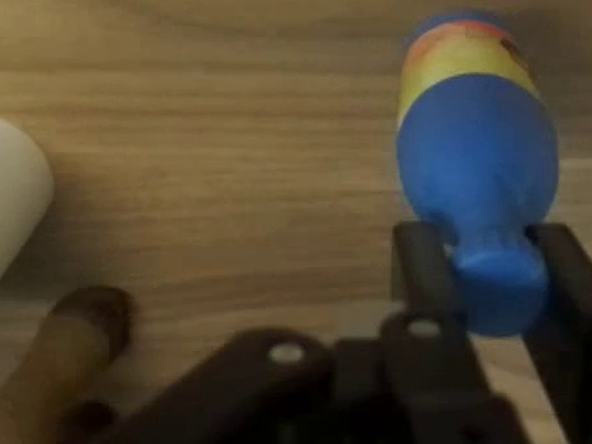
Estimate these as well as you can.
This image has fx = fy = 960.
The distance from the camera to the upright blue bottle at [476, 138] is 7.1 inches.
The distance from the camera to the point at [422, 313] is 5.2 inches.
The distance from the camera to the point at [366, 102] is 11.8 inches.
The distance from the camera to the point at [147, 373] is 15.1 inches.
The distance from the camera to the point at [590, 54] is 10.8 inches.
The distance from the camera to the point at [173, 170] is 13.0 inches.
